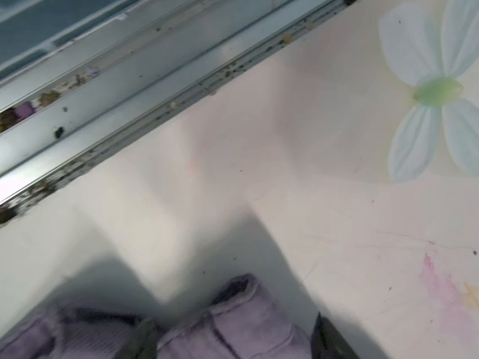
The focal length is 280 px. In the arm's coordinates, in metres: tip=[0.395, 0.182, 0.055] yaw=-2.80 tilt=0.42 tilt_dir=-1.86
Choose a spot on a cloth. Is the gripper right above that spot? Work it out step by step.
Cloth: at (239, 352)
Where the gripper would land: (206, 261)
Offset right in the picture ≈ 0.010 m
Offset up in the picture ≈ -0.030 m
Picture right, in the arm's axes = (cos(yaw), sin(yaw)) = (cos(-2.80), sin(-2.80)) = (-0.942, -0.335)
Picture up, in the arm's axes = (-sin(yaw), cos(yaw)) = (0.335, -0.942)
Move = offset right · picture right + offset up · picture up = 0.010 · (-0.942, -0.335) + (-0.030) · (0.335, -0.942) = (-0.019, 0.025) m
Target = tip + move = (0.395, 0.182) + (-0.019, 0.025) = (0.376, 0.207) m
Distance to move = √((-0.019)² + 0.025²) = 0.031 m
Lined up (within 0.02 m)? 0.031 ≥ 0.02, so no
